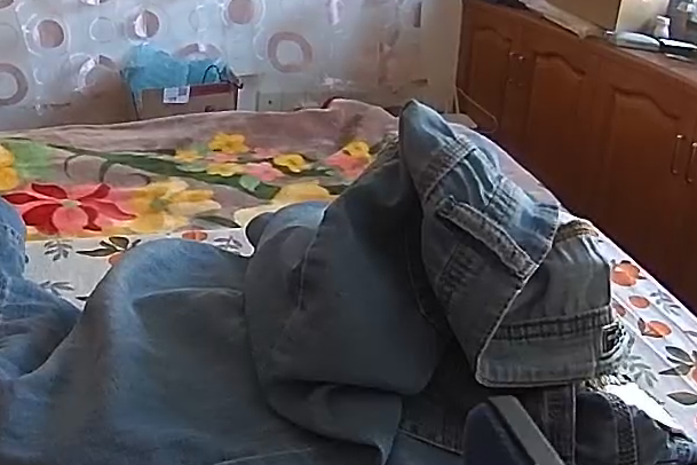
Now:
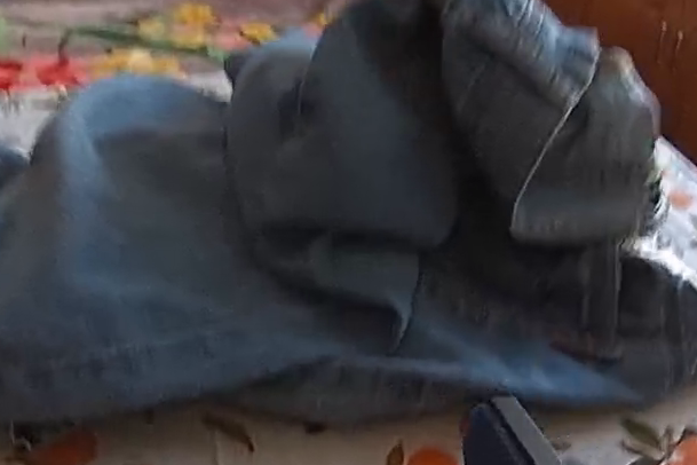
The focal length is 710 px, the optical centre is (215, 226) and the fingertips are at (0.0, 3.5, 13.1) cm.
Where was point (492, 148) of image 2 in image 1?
[462, 314]
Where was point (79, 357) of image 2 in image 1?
out of view
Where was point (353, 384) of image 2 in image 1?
out of view
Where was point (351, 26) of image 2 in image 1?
[347, 212]
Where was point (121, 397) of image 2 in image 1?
out of view
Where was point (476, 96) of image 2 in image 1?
[449, 271]
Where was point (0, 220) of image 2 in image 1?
[59, 371]
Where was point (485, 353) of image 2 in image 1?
out of view
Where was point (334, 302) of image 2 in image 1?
[330, 441]
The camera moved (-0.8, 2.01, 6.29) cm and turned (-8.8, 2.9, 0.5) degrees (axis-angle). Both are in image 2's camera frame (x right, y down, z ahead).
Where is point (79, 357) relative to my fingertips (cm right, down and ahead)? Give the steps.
In image 1: out of view, so can't triangulate
Depth: about 22.1 cm
Right of the camera = (x - centre x) * depth / focal length = (79 - 215) * 22.1 / 710 = -4.2 cm
Down from the camera = (y - centre y) * depth / focal length = (357 - 226) * 22.1 / 710 = 4.1 cm
From the fingertips = (right, down, depth) - fingertips = (-4.2, 4.1, 22.1) - (0.0, 3.5, 13.1) = (-4.2, 0.6, 9.0) cm
Would the fingertips close on that exact spot? no
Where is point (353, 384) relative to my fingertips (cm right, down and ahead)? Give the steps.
In image 1: out of view, so can't triangulate
Depth: about 23.9 cm
Right of the camera: about 4.8 cm
Down from the camera: about 5.5 cm
From the fingertips = (right, down, depth) - fingertips = (4.8, 5.5, 23.9) - (0.0, 3.5, 13.1) = (4.8, 2.0, 10.8) cm
Would the fingertips close on that exact spot? no
